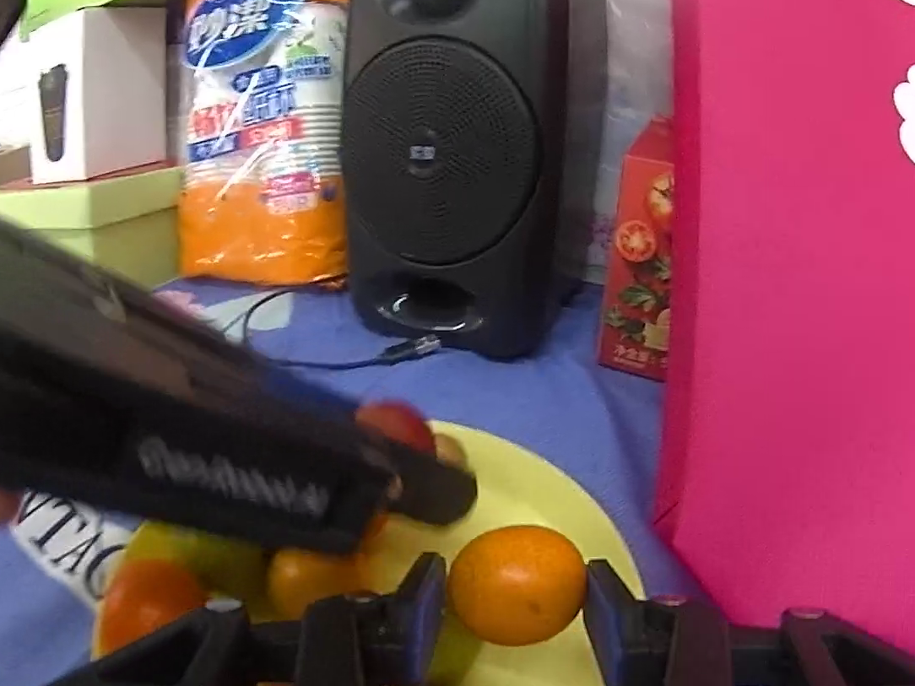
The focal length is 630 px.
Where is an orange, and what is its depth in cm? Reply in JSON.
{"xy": [515, 584], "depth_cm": 12.4}
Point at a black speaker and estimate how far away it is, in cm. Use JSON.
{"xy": [478, 31], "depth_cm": 25.5}
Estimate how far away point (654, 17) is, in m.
0.33
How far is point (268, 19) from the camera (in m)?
0.34
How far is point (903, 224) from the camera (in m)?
0.17
